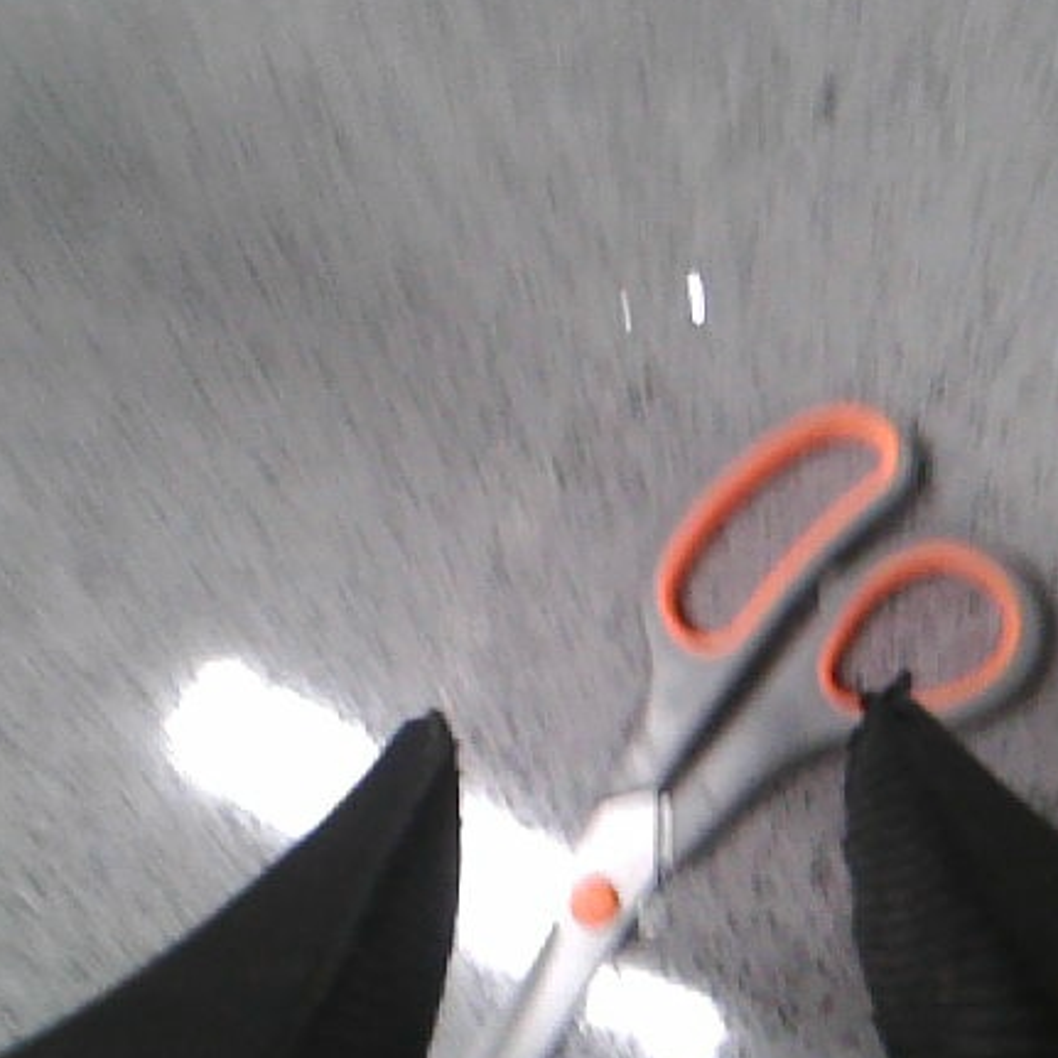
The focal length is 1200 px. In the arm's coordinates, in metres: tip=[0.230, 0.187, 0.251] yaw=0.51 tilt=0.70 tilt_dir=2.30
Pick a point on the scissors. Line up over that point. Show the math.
Scissors: pixel (764, 646)
Spot straight below the gripper: (792, 834)
Offset right in the image: about -0.004 m
Offset up in the image: about 0.039 m
Image right, in the arm's axes = (cos(yaw), sin(yaw)) = (cos(0.51), sin(0.51)) = (0.873, 0.488)
Image up, in the arm's axes = (-sin(yaw), cos(yaw)) = (-0.488, 0.873)
Move = offset right * image right + offset up * image up = -0.004 * (0.873, 0.488) + 0.039 * (-0.488, 0.873) = (-0.023, 0.032) m
Goal = tip + move = (0.230, 0.187) + (-0.023, 0.032) = (0.207, 0.219) m
Distance to move = sqrt((-0.023)^2 + 0.032^2) = 0.039 m
Lined up before moving (within 0.02 m)? 0.039 >= 0.02, so no
